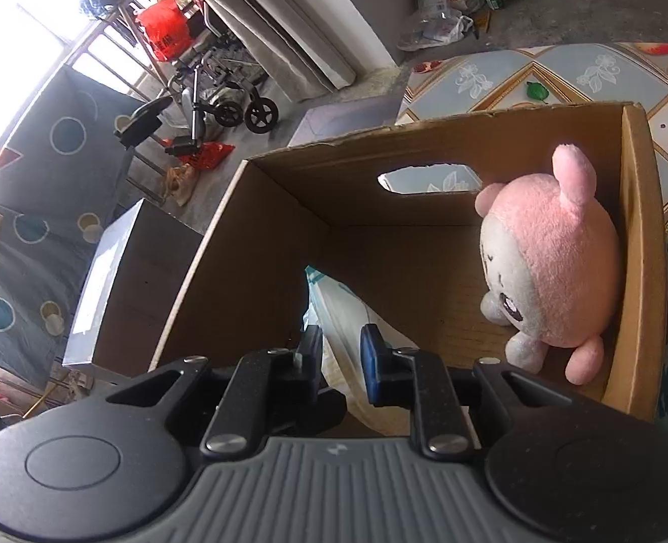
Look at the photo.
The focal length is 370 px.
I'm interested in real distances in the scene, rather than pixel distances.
point <214, 284>–point <96, 142> distance	7.0 ft
point <599, 65> camera depth	0.9 ft
point <316, 255> camera range	1.1 ft
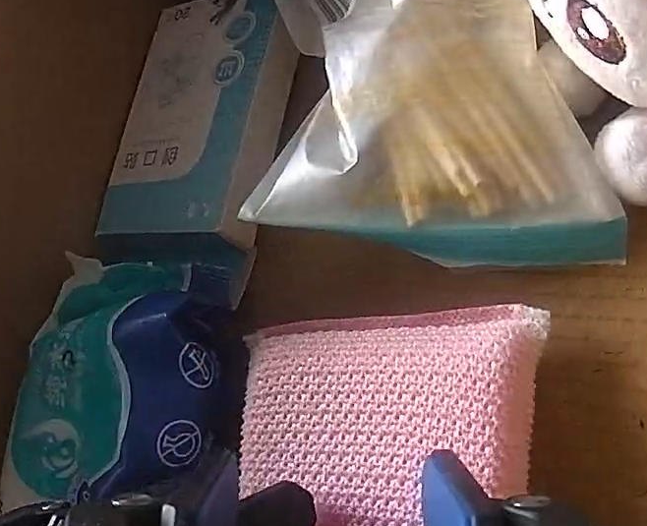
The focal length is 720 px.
point <634, 116>–point <629, 339> distance	0.2 ft
point <634, 116> camera depth	0.6 ft
point <629, 339> camera range	0.6 ft
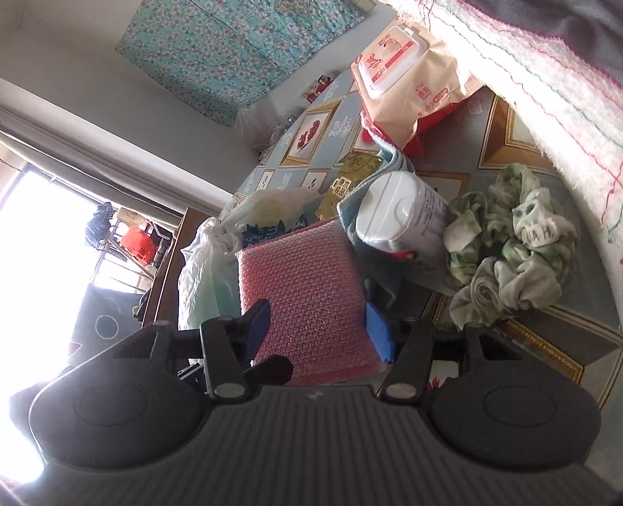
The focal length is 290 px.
point <82, 294>–point <559, 294> distance	10.3 ft
point <336, 17> camera depth	4.5 ft
point <82, 294> camera range	6.9 ft
